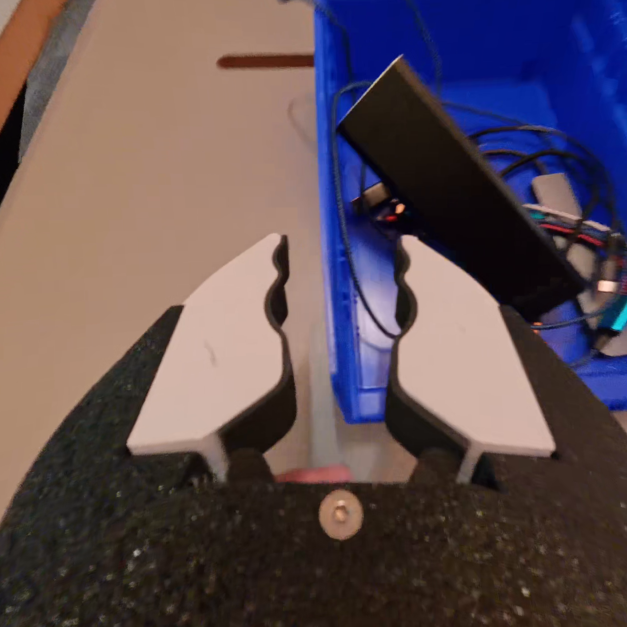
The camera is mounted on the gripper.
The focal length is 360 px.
What's the as-the-crow-flies distance from the tilted black divider @ (448, 184) to the table @ (148, 165), in centimeters? Number only. 25.2
What is the depth value of the table @ (148, 165), in centimeters? Number only. 30.5
Has the tilted black divider @ (448, 184) got more than 10 centimeters of space between it and the camera? Reply YES or NO. YES
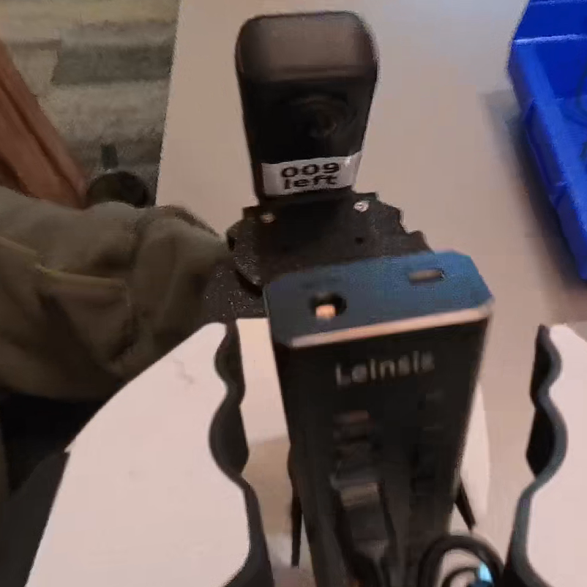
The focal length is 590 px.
What's the as-the-crow-flies distance from the black USB hub @ (377, 421) to point (155, 120), in centimeters? Number only. 157.9
What is the depth value of point (345, 140), in centimeters? Number only. 22.4
Has the black USB hub @ (377, 421) got more than 10 centimeters of space between it and the camera? Reply YES or NO. YES
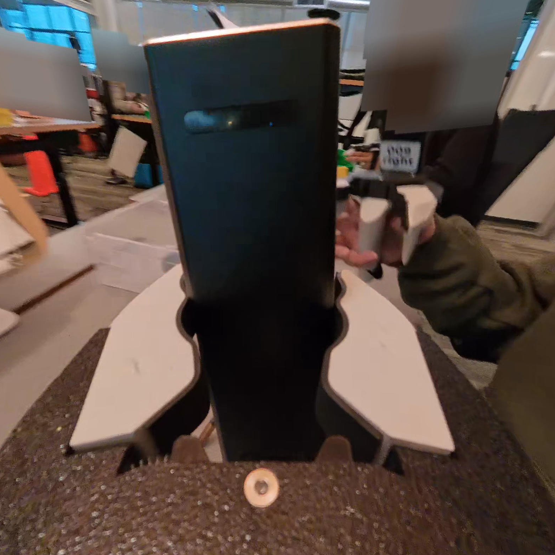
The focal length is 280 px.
What's the as-the-crow-flies distance from point (544, 480) to the black USB hub @ (247, 192), in centimeters? Number only. 39.4
What is the depth value of the black USB hub @ (247, 192), in centimeters? Number only. 8.3
Has point (63, 195) got more than 300 centimeters of space between it and the camera? Reply YES or NO. NO
